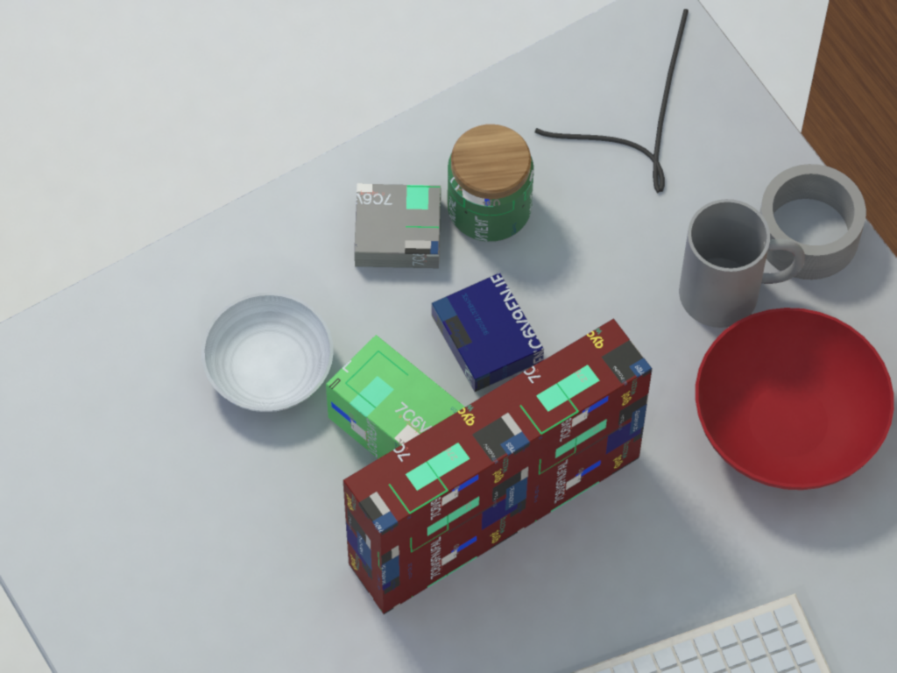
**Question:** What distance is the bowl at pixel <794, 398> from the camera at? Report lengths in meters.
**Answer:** Approx. 2.76 m.

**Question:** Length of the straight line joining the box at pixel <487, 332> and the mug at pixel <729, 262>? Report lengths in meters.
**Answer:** Approx. 0.24 m.

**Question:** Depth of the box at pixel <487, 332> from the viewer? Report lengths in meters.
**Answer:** Approx. 2.77 m.

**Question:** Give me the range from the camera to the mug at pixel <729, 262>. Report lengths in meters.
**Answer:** Approx. 2.83 m.

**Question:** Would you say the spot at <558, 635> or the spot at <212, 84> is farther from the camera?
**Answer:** The spot at <212, 84>.

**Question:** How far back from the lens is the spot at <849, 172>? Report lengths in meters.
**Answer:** Approx. 3.44 m.

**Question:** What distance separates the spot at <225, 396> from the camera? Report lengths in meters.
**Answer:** Approx. 2.73 m.

